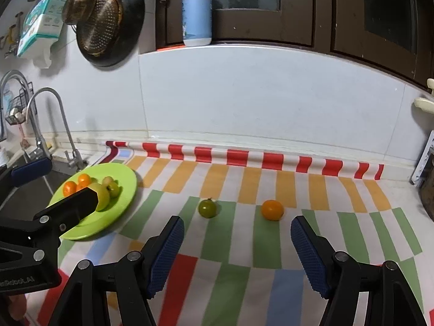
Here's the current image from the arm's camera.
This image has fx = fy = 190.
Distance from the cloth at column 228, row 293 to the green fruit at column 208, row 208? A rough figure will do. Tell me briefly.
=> Around 5in.
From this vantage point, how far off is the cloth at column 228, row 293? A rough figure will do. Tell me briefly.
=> 7in, roughly.
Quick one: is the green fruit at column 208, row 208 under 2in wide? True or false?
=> True.
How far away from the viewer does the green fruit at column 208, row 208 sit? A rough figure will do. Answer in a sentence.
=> It's 11in away.
